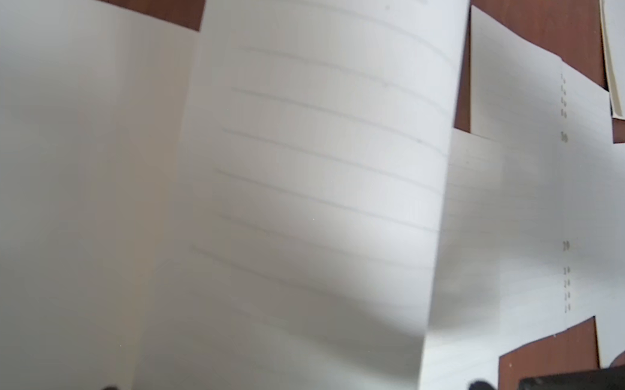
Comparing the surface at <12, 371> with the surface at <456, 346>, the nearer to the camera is the surface at <12, 371>.
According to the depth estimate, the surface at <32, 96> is 10cm from the camera.
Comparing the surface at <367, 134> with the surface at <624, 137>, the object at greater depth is the surface at <624, 137>.
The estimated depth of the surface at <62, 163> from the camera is 10cm.
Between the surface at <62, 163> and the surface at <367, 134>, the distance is 8cm.
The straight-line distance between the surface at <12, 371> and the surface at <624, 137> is 58cm.
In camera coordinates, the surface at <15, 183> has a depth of 10cm.
